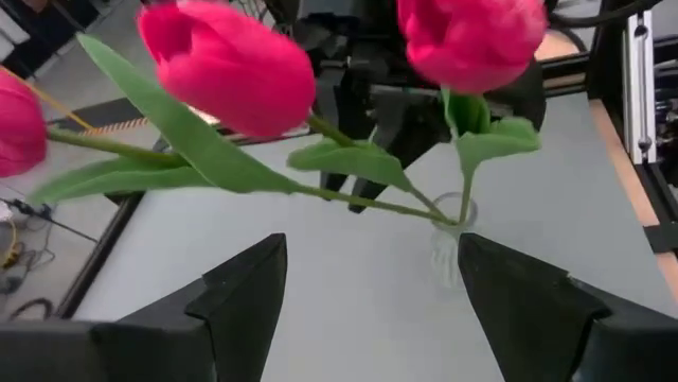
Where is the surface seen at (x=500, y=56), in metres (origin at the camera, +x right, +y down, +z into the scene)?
(0.039, -0.034, 0.083)

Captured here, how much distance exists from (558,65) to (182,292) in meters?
0.541

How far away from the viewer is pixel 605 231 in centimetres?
32.6

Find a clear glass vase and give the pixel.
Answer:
(450, 253)

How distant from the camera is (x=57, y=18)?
449.2 cm

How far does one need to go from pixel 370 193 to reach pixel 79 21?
617.3 centimetres

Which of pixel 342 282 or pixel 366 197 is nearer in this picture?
pixel 366 197

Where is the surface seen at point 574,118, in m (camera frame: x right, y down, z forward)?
(0.285, -0.093, 0.416)

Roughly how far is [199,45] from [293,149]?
1.589 ft

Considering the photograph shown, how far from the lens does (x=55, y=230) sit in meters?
2.409

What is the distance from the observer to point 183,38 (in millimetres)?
80

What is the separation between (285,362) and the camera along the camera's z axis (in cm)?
35.4

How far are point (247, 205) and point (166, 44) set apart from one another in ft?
1.484

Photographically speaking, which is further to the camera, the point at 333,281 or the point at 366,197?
the point at 333,281

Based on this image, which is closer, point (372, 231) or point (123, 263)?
point (372, 231)

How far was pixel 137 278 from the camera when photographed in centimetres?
50.4

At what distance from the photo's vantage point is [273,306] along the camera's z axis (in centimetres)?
9.2

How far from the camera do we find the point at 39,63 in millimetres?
4468
